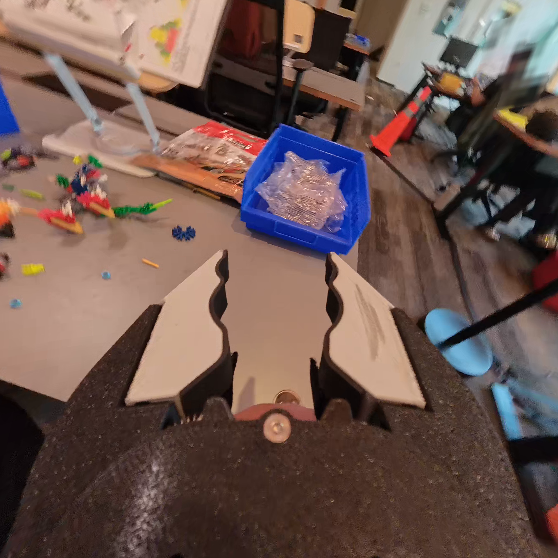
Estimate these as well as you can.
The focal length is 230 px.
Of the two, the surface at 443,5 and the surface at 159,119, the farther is the surface at 443,5.
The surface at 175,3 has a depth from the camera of 0.36m.
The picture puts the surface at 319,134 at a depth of 2.93m.
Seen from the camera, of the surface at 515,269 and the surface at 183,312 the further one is the surface at 515,269.
